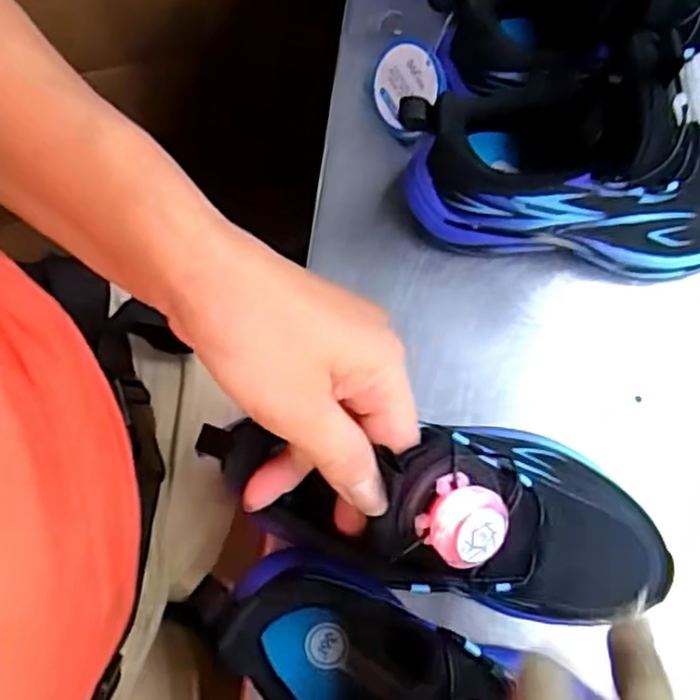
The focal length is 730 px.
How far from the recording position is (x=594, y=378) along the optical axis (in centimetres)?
39.2

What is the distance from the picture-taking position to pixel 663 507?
37.6cm

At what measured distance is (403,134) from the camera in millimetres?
420

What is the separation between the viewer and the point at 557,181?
13.28 inches

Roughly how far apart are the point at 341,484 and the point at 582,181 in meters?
0.183

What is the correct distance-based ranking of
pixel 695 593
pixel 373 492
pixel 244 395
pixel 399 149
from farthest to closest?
pixel 399 149 → pixel 695 593 → pixel 373 492 → pixel 244 395

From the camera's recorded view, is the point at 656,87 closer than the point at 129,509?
Yes

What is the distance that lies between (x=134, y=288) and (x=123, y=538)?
0.143 m

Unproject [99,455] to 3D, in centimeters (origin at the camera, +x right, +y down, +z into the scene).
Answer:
(-11.7, 4.9, 34.1)

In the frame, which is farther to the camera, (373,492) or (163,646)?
(163,646)

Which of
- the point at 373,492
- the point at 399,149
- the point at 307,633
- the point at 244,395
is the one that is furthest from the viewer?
the point at 399,149

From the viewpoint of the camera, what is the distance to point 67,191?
0.244m

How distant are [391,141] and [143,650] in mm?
323

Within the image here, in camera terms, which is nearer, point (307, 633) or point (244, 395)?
point (244, 395)

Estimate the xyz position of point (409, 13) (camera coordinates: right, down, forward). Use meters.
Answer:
(0.037, -0.207, 0.445)

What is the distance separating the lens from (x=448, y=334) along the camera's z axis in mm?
398

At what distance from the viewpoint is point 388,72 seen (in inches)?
16.15

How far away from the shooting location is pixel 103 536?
32.6cm

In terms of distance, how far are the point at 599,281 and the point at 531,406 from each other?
84mm

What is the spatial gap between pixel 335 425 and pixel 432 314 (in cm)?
16.7

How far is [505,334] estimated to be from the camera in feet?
1.306

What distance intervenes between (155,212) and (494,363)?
0.220m

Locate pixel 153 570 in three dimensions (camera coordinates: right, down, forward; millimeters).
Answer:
(-110, 124, 411)
